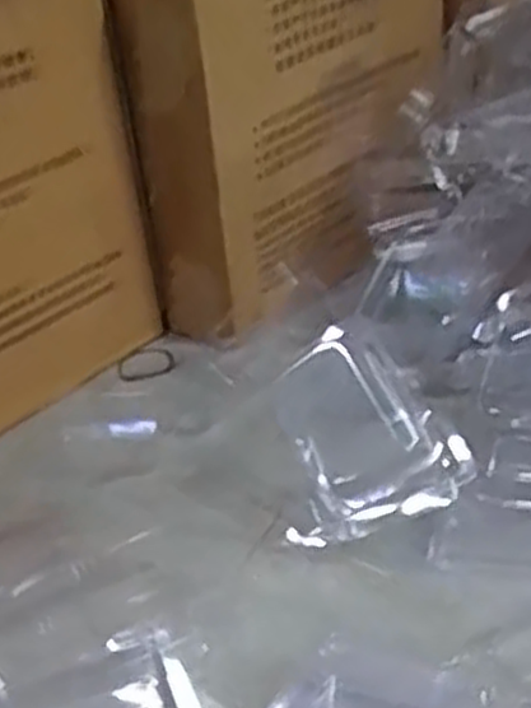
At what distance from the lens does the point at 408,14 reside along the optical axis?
77.6 cm

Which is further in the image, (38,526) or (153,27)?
(153,27)

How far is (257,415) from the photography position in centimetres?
64.1

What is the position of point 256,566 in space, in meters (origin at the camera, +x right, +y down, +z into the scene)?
(-0.005, 0.115, 0.531)

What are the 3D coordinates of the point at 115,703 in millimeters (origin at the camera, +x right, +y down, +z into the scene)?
(-69, 161, 448)

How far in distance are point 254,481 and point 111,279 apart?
19.3cm

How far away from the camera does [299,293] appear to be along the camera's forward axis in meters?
0.761

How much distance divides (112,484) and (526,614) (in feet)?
0.842

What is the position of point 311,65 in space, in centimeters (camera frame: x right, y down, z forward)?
(3.1, -19.7, 69.9)

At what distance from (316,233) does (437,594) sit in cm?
33.6

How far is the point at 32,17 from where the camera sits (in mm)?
600

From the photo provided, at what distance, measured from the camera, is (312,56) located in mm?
697

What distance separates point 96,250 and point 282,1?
0.662ft

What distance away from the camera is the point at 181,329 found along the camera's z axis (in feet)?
2.485

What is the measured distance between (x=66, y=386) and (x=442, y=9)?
0.410 meters

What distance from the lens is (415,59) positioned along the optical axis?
0.797 meters

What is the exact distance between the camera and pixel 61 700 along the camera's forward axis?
45.5cm

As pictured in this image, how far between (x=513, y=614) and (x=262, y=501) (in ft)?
0.537

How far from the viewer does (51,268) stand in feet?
2.161
